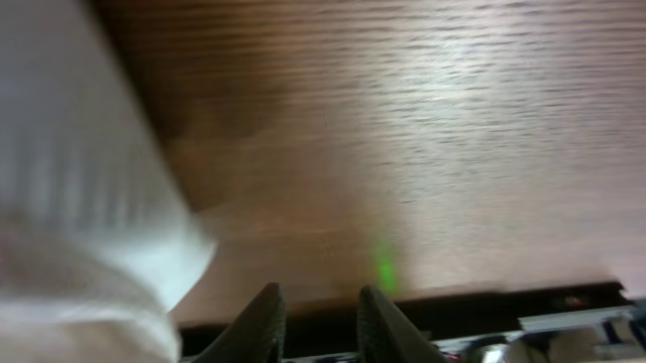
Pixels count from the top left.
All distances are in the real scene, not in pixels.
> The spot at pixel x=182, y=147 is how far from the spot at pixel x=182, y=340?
around 0.227m
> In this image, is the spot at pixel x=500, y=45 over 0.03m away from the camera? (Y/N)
Y
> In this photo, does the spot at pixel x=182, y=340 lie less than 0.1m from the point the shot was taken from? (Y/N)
N
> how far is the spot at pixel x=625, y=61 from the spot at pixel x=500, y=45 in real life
around 0.041m
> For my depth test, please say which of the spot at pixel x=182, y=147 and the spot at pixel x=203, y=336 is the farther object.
the spot at pixel x=203, y=336
